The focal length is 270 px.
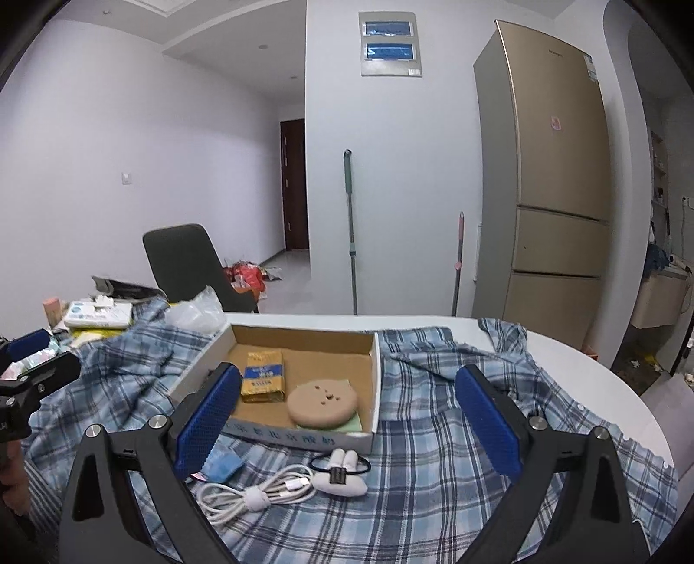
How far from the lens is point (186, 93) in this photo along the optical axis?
159.4 cm

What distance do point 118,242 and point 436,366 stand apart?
196.1 centimetres

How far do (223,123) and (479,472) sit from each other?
3256 millimetres

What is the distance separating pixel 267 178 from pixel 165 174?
6.637ft

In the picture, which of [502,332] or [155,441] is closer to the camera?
[155,441]

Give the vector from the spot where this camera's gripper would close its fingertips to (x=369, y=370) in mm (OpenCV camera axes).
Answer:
(34, 79, 240)

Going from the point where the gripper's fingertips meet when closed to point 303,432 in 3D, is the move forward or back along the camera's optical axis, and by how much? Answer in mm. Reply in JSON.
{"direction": "forward", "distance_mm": 100}

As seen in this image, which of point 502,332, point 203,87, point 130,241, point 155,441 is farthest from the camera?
point 203,87

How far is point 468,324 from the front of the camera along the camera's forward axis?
49.5 centimetres

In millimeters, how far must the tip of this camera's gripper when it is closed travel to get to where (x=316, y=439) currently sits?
153

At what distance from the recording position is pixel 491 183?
1.064 metres

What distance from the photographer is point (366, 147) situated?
4.143 feet

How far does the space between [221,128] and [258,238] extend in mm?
1586

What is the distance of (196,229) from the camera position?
913 mm

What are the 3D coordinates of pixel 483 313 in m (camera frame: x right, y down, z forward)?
(0.715, 0.122, 1.249)

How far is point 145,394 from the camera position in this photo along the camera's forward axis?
28.4 cm

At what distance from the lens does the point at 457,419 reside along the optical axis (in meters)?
0.262

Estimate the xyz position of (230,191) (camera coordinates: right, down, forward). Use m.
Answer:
(-1.302, -1.124, 2.692)

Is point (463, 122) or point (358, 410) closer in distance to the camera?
point (358, 410)

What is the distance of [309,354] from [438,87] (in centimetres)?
146.4

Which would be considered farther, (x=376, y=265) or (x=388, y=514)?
(x=376, y=265)

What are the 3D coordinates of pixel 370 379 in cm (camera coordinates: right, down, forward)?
(3.5, 12.3, 35.1)

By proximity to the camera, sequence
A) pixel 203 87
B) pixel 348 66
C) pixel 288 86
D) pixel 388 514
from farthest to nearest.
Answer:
pixel 288 86 > pixel 203 87 > pixel 348 66 > pixel 388 514

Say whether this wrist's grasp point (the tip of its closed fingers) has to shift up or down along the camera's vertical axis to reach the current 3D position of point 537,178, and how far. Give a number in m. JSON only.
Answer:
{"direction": "up", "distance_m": 0.449}

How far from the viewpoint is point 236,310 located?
46.59 inches

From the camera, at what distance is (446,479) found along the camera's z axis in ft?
0.628

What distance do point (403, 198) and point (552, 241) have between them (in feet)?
2.580
